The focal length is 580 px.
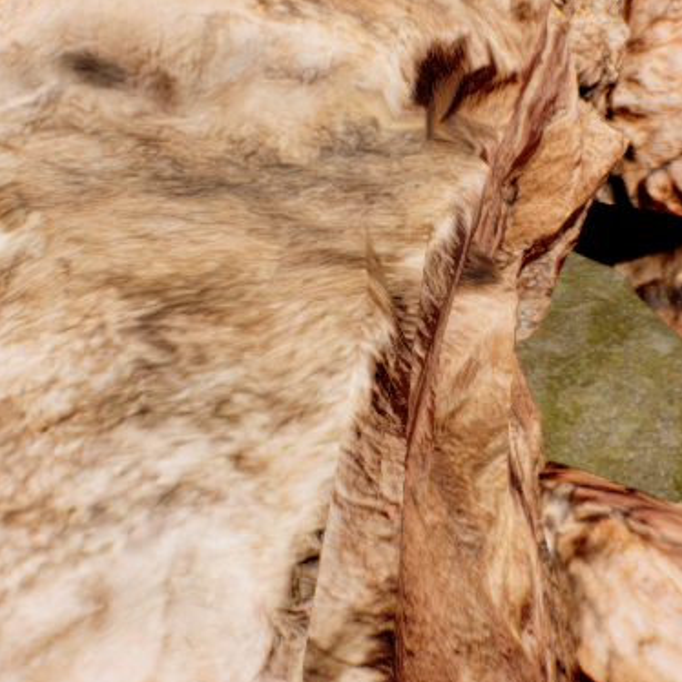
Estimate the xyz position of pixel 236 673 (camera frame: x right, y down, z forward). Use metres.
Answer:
(-0.25, 0.83, 1.60)

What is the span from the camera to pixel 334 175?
12.4 feet

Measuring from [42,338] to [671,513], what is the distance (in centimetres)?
1158

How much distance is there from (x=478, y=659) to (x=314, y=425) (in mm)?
2173

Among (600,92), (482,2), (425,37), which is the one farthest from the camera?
(600,92)

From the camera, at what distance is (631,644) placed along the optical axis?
8646mm

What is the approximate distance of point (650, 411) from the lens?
13.0 meters

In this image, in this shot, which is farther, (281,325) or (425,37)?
(425,37)

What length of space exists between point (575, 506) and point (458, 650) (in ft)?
26.8

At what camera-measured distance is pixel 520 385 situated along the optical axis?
39.2 feet

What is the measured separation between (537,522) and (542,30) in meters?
7.51

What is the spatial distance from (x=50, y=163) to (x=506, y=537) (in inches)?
163

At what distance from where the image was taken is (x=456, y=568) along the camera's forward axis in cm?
366

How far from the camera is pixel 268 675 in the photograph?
64.2 inches

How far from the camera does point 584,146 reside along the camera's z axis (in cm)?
1148

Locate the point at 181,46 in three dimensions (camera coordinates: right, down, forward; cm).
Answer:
(-115, -216, 423)

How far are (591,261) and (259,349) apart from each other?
17.9 meters

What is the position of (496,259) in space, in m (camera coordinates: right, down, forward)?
(3.41, -1.78, 12.25)

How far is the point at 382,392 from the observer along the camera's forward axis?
2107 mm

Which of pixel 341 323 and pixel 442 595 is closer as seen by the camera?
pixel 341 323

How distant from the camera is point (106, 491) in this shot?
1846 mm

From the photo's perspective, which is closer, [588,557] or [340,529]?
[340,529]

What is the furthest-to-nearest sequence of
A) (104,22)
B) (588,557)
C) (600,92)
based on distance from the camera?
(600,92) → (588,557) → (104,22)
